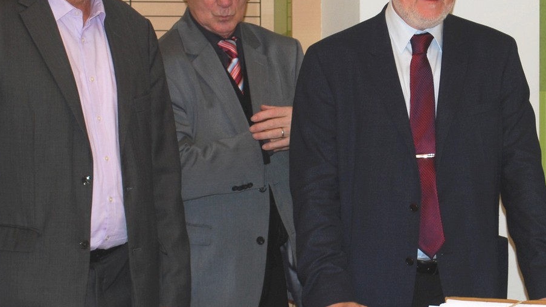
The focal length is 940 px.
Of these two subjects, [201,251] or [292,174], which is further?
[201,251]

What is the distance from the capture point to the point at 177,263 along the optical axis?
264cm

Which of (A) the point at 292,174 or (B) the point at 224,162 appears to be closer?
(A) the point at 292,174

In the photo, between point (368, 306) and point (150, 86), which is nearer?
point (368, 306)

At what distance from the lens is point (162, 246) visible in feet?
8.69

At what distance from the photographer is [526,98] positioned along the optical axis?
2.32m

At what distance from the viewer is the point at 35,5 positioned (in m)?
2.48

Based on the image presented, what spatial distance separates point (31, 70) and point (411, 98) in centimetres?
95

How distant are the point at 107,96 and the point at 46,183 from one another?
0.29 meters

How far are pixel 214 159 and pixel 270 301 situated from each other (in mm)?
509

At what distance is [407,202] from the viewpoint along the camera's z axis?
87.1 inches

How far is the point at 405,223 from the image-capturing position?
87.1 inches

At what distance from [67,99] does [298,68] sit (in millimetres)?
998

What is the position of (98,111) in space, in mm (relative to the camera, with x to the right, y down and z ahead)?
(-451, -110, 2510)

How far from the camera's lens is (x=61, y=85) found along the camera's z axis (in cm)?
243

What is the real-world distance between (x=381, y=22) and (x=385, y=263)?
24.1 inches

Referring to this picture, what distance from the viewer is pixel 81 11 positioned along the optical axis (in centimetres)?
257

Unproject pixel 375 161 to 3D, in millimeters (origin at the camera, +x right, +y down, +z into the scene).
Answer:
(244, 19, 2243)

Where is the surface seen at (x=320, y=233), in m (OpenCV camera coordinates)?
(0.11, 0.19, 2.18)

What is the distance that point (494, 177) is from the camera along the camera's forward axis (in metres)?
2.27

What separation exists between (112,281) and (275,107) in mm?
753
